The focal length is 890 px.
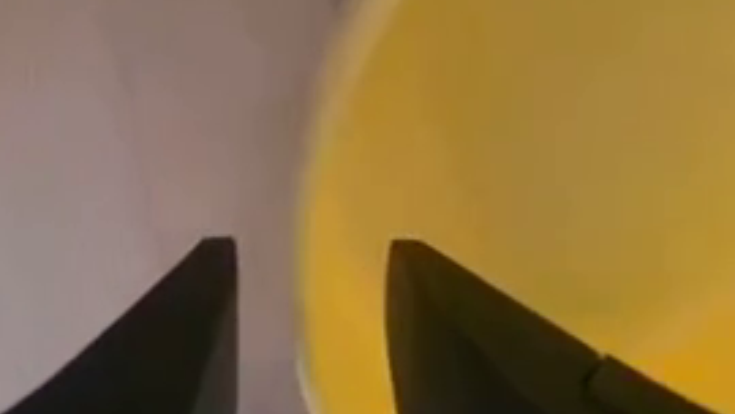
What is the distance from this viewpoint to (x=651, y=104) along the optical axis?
7.30 inches

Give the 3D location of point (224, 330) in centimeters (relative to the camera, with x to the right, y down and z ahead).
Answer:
(-1.4, 1.2, 8.4)

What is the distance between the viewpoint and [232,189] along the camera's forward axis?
20.1 centimetres

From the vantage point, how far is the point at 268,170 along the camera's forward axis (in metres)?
0.200

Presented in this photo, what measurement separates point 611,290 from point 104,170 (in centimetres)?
11.3

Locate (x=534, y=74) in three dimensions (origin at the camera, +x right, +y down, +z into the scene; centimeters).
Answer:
(3.2, -2.6, 17.7)

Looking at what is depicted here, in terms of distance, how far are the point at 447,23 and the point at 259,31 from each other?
44mm

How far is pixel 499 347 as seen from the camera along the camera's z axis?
0.261 feet

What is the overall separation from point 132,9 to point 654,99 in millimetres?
109

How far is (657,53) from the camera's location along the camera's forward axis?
181 mm

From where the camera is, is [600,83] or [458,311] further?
[600,83]

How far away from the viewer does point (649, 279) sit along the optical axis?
7.79 inches

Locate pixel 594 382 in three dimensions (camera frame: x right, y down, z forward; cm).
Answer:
(1.7, 1.4, 7.4)

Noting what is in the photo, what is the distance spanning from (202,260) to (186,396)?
1.25 inches

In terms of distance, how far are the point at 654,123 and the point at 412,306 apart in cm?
11.0

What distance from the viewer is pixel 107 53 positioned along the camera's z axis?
0.607 feet

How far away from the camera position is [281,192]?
0.663ft

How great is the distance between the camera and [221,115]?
0.195 m

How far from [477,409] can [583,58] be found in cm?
11.4
